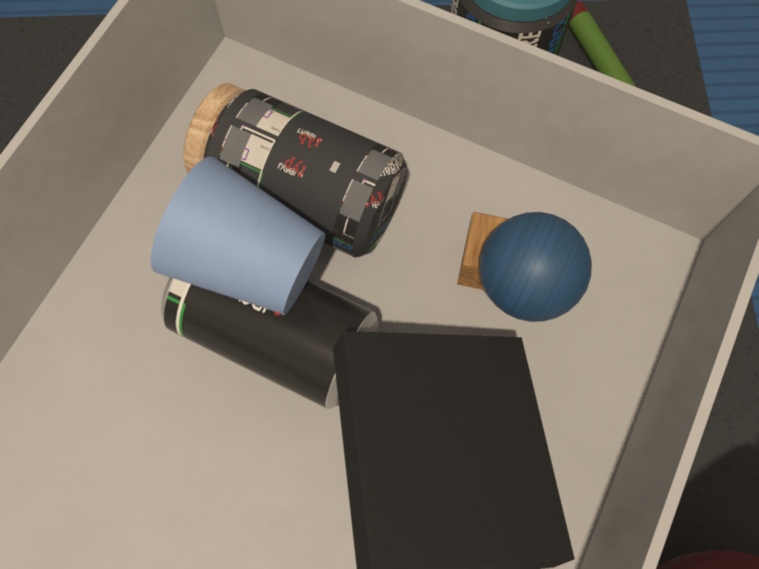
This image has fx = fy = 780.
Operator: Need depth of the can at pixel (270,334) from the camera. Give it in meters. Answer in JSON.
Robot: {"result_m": 0.453}
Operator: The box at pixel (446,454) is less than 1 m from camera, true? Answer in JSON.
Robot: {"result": true}
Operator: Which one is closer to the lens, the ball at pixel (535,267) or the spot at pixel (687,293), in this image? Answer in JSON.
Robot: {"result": "ball at pixel (535,267)"}
